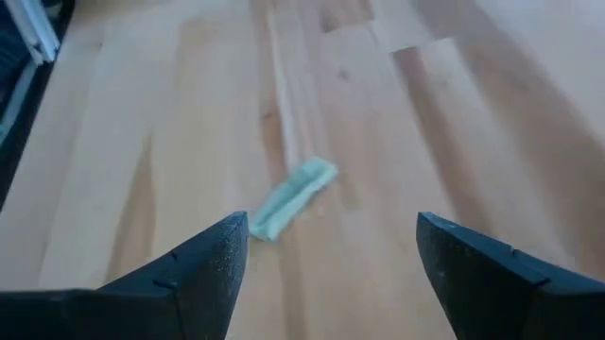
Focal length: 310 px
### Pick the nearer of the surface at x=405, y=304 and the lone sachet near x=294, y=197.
The surface at x=405, y=304.

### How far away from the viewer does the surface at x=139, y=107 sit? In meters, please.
0.264 m.

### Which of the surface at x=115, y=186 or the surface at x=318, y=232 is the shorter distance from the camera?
The surface at x=318, y=232.

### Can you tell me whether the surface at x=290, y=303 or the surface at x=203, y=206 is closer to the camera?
The surface at x=290, y=303.

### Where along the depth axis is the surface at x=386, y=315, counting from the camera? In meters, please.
0.154 m.

